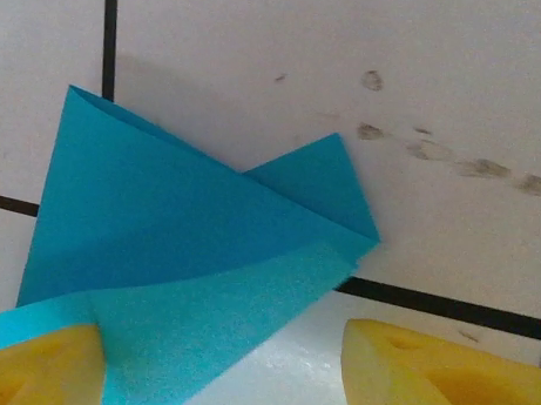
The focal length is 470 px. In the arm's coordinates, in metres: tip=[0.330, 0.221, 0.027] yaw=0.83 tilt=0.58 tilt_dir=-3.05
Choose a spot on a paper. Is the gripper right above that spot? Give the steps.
Paper: pixel (190, 257)
Going straight down, the gripper lands at: (227, 339)
Gap right in the image ≈ -0.009 m
Gap up in the image ≈ 0.016 m
Image right, in the arm's axes = (cos(yaw), sin(yaw)) = (cos(0.83), sin(0.83)) = (0.675, 0.738)
Image up, in the arm's axes = (-sin(yaw), cos(yaw)) = (-0.738, 0.675)
Move = gap right × image right + gap up × image up = -0.009 × (0.675, 0.738) + 0.016 × (-0.738, 0.675) = (-0.018, 0.004) m
Goal = tip + move = (0.330, 0.221) + (-0.018, 0.004) = (0.312, 0.225) m
Distance to move = √((-0.018)² + 0.004²) = 0.018 m
Lined up (within 0.02 m)? 0.018 < 0.02, so yes
